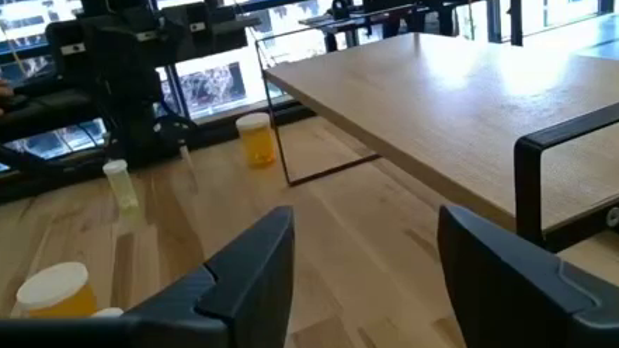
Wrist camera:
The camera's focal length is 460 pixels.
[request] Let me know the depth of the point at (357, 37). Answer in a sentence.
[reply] Along the camera's viewing axis, the point at (357, 37) is 278.9 cm out.
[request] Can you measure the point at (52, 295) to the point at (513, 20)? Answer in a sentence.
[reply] The vector from the point at (52, 295) to the point at (513, 20) has a length of 324.0 cm.
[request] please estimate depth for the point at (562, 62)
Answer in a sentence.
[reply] From where the picture was taken, the point at (562, 62) is about 33.1 cm away.
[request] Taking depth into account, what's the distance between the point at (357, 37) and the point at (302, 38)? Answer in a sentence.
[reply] The direct distance between the point at (357, 37) and the point at (302, 38) works out to 61.6 cm.
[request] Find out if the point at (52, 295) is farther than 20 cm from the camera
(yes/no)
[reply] yes
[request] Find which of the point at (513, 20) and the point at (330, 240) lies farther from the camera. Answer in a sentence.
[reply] As for the point at (513, 20) and the point at (330, 240), the farther away is the point at (513, 20).
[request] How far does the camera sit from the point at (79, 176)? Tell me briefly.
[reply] The point at (79, 176) is at a depth of 71.4 cm.
